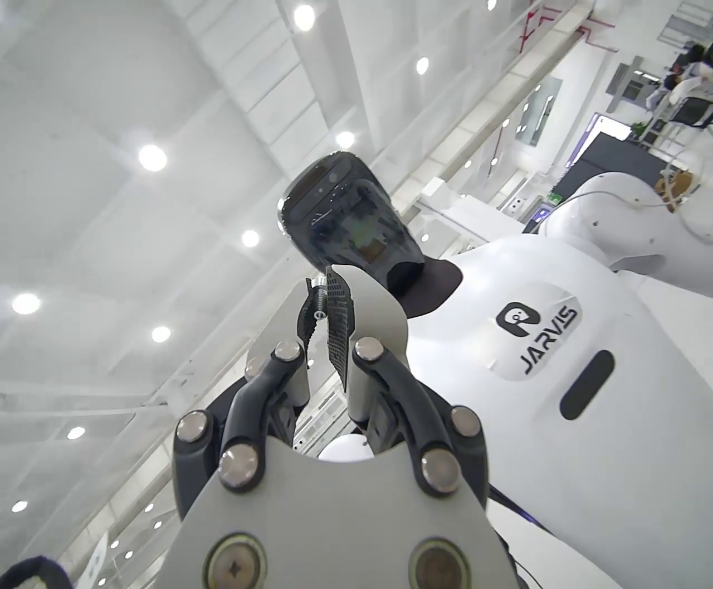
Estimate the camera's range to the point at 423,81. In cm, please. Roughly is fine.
418 cm or so.
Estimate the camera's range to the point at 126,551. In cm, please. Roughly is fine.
458 cm or so.
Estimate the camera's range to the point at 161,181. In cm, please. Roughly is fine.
309 cm or so.
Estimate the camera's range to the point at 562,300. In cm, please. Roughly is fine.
23 cm or so.
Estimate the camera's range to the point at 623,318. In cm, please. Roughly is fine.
21 cm or so.
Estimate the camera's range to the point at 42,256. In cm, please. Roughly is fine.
282 cm or so.
